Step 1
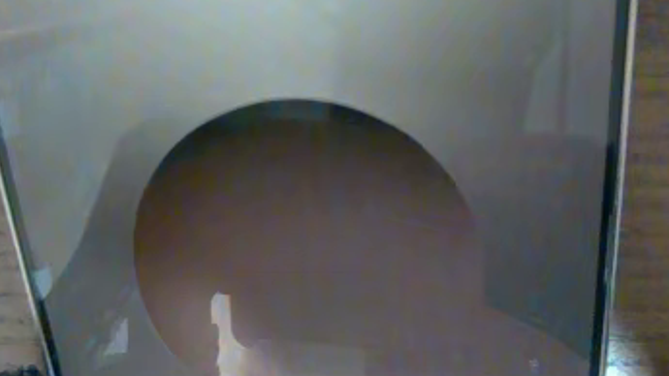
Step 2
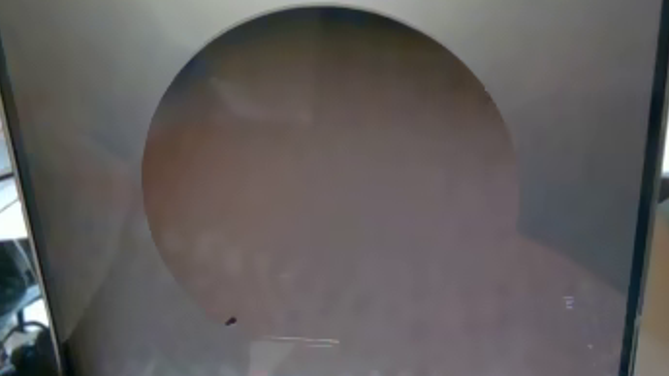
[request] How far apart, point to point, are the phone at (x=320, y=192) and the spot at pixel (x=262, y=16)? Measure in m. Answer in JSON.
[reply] {"estimate_m": 0.023}
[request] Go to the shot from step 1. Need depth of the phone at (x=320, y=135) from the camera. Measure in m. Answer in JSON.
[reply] {"estimate_m": 0.077}
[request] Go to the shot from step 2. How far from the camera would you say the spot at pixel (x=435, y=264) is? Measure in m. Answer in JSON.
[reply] {"estimate_m": 0.085}
